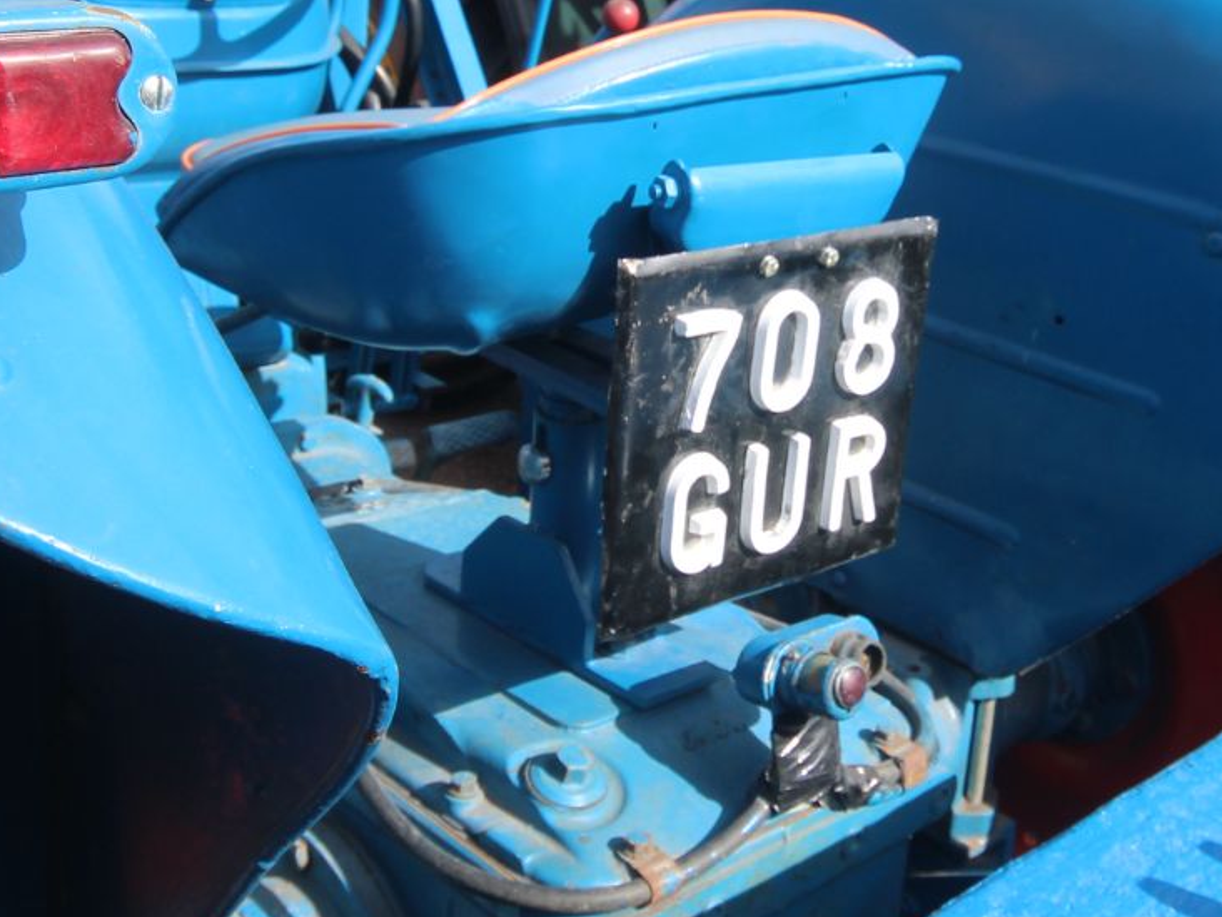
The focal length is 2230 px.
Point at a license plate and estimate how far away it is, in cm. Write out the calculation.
Location: (758, 416)
Endpoints: (610, 647), (870, 226)
Apparent size = sqrt((870 - 610)^2 + (647 - 226)^2) = 495 px
True size ≈ 27.2 cm
Depth = focal length * true size / apparent size = 2230 * 27.2 / 495 = 122.5 cm
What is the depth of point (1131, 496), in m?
1.496
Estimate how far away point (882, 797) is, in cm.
138.8
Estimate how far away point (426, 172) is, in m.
1.138
